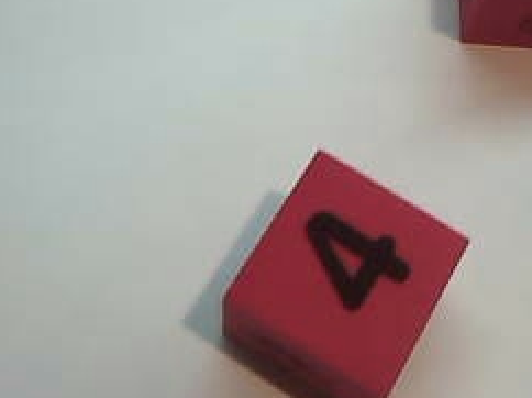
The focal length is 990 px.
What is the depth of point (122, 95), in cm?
33.6
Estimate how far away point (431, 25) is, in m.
0.36
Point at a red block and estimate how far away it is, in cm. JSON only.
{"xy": [330, 302], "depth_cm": 26.7}
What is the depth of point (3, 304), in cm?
30.3
